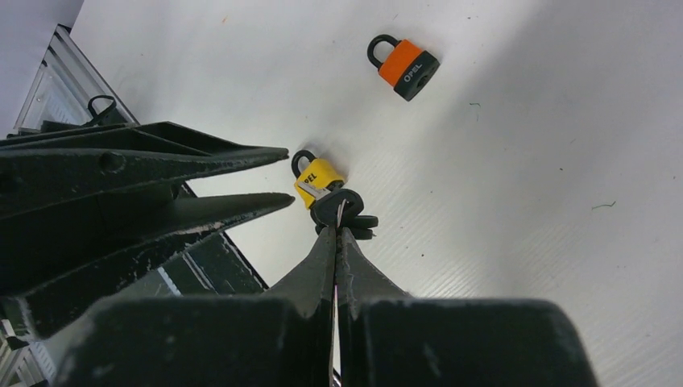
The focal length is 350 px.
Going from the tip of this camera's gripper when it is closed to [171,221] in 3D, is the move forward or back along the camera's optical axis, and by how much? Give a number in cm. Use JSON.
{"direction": "forward", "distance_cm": 2.6}

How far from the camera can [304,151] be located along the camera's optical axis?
0.387m

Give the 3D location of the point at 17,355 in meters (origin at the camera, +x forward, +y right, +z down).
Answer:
(0.676, -0.629, 0.313)

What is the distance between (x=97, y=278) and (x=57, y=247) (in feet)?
0.068

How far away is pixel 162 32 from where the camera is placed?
0.495 m

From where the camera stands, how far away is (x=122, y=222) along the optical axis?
0.568 feet

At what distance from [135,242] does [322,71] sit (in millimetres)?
291

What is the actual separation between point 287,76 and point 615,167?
33.3 centimetres

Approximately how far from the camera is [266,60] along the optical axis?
42.0 centimetres

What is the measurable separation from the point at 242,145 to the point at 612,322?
1.054 feet

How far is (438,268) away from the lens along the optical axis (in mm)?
341

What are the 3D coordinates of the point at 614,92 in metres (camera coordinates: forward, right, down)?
(0.280, 0.222, -0.083)

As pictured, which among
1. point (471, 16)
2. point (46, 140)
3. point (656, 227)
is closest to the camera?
point (46, 140)

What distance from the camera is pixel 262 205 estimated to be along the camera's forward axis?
183 millimetres

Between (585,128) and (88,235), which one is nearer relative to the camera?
(88,235)

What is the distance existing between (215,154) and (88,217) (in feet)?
0.208

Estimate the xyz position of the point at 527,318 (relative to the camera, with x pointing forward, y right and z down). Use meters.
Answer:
(0.033, 0.018, 0.012)

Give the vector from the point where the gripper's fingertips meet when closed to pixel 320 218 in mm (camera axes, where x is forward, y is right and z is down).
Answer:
(13, -7, -6)

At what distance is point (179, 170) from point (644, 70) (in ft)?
1.126

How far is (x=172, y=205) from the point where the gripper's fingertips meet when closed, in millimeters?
107

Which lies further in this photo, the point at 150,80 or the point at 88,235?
the point at 150,80

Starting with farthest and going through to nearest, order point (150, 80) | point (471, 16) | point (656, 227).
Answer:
point (150, 80), point (471, 16), point (656, 227)

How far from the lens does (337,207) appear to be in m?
0.162

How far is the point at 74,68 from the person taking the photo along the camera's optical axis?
584 mm

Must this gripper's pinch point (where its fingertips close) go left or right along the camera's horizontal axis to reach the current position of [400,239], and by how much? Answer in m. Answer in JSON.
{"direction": "right", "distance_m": 0.064}

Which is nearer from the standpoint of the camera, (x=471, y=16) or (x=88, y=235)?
(x=88, y=235)

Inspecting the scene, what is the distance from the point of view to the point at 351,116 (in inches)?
14.80
